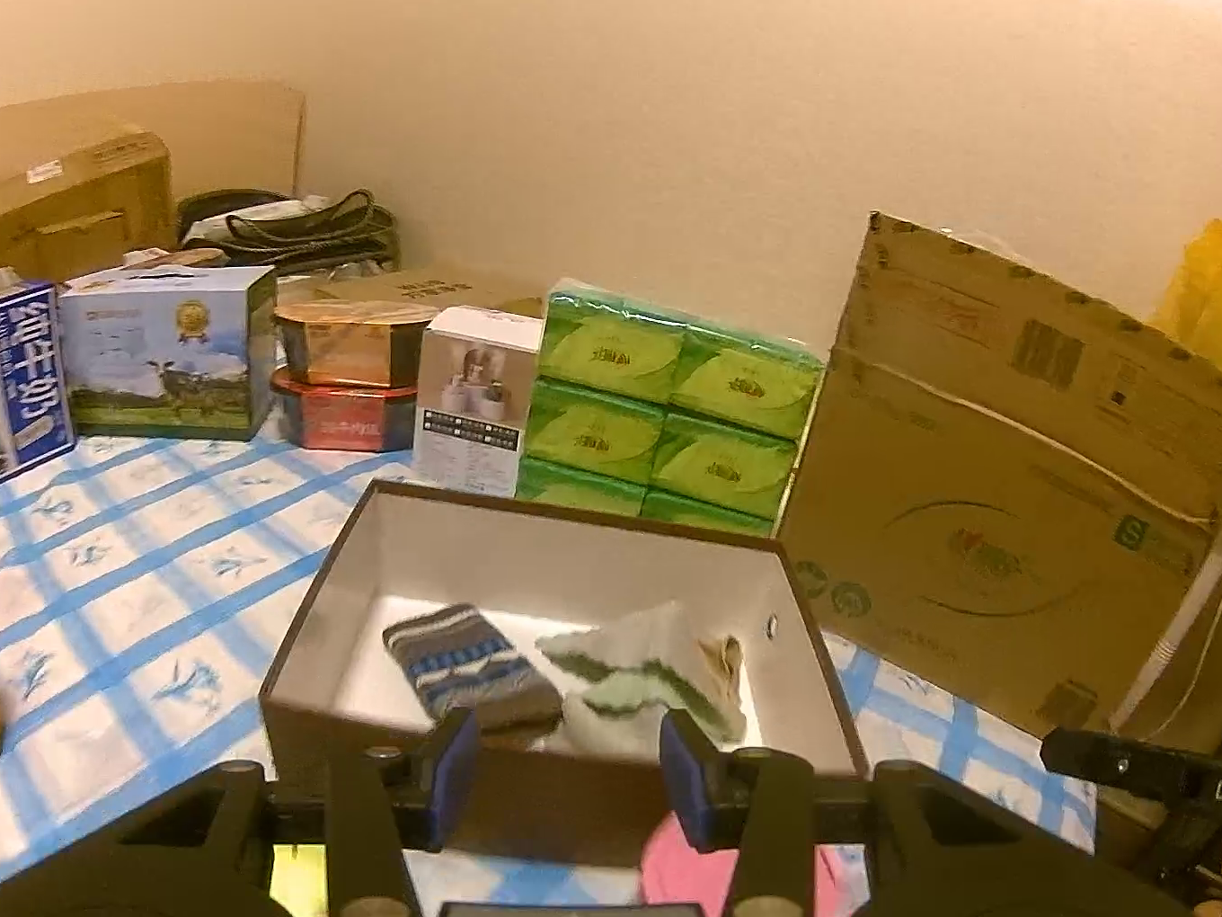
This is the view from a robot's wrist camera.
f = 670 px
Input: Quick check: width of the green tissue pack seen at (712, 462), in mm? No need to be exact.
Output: Close to 80 millimeters.
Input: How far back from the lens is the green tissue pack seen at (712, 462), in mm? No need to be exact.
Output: About 636 millimeters.
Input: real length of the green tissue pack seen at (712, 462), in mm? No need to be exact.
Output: I make the green tissue pack seen at (712, 462) about 131 millimeters.
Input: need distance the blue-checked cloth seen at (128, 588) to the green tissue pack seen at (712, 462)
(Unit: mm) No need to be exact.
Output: Approximately 568 millimeters.
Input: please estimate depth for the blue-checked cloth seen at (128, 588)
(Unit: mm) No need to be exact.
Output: Somewhere near 519 millimeters.
